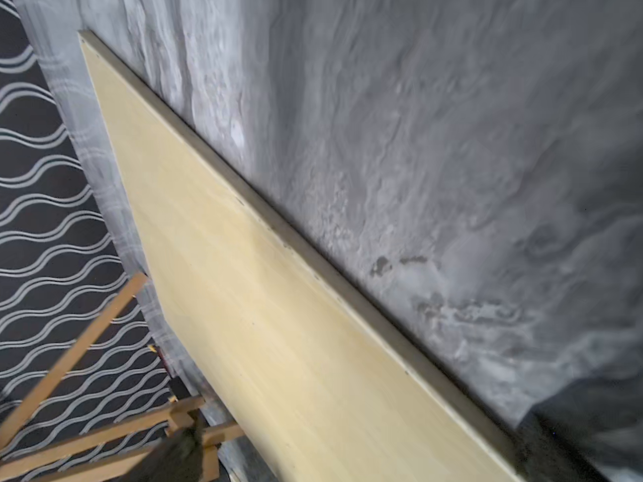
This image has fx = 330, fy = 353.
* **remaining gripper advance to the pale board at (389, 458):** 3.0 centimetres.
* **jaw alignment to the pale board at (389, 458):** Right by 0.9 centimetres, down by 5.0 centimetres.
